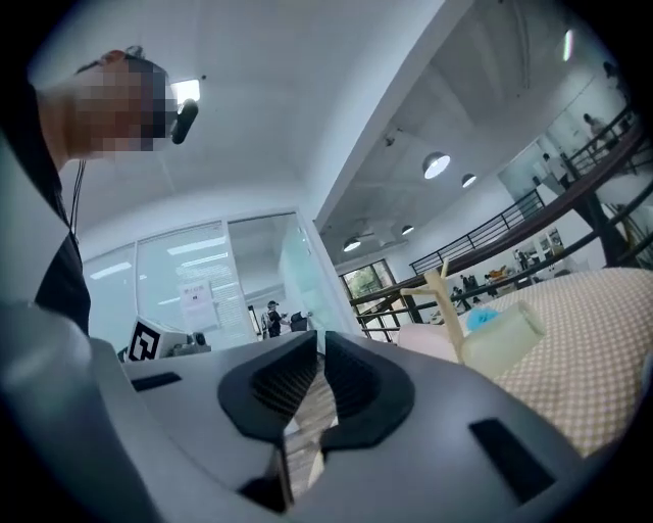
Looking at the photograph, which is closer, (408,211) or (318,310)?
(318,310)

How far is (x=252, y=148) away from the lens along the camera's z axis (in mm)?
2035

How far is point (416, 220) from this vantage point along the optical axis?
6.021 metres

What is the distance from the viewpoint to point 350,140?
1185 mm

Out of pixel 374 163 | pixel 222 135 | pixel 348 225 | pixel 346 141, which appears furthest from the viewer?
pixel 348 225

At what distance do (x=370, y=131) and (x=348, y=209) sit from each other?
3902 millimetres

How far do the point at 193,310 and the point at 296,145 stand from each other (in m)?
2.573

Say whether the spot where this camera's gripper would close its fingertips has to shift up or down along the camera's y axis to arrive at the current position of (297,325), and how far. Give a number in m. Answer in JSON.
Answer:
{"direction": "down", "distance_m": 1.357}

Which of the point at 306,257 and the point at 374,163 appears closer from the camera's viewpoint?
the point at 306,257

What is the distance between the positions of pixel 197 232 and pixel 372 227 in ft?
14.766

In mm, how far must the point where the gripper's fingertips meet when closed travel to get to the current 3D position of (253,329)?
1510

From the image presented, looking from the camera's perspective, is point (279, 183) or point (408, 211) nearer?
point (279, 183)

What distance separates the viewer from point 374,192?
14.876ft

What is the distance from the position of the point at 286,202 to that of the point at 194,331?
1.852m

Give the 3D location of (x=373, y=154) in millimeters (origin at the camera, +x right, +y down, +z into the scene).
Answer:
(1175, -2381, 3111)

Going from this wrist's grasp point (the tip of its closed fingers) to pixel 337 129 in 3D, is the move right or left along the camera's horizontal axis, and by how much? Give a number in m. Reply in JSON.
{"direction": "right", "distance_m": 0.147}

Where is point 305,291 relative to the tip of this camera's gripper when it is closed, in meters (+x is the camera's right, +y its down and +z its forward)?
(-0.283, 0.506, 2.344)

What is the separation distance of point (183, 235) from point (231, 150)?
150.7 centimetres

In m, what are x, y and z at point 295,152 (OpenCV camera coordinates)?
(-0.454, -1.693, 2.203)

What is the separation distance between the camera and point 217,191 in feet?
5.723

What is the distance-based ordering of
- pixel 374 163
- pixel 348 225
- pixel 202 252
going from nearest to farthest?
pixel 202 252 < pixel 374 163 < pixel 348 225

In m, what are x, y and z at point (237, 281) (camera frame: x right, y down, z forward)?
(-0.871, 0.246, 1.432)

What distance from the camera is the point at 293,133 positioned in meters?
2.006

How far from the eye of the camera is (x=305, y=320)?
2.964 meters

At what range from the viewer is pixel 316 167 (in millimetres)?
1793

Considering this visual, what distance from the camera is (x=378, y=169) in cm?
360.2

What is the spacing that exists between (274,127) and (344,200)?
113.38 inches
